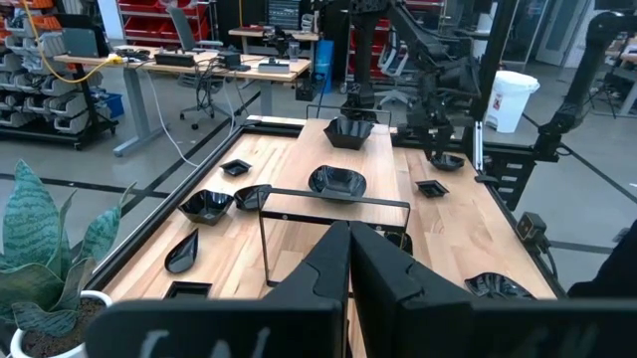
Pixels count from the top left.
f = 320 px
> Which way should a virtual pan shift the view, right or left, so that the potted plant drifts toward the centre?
left
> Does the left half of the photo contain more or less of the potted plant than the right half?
more
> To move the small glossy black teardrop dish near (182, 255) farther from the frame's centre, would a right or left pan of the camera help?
right
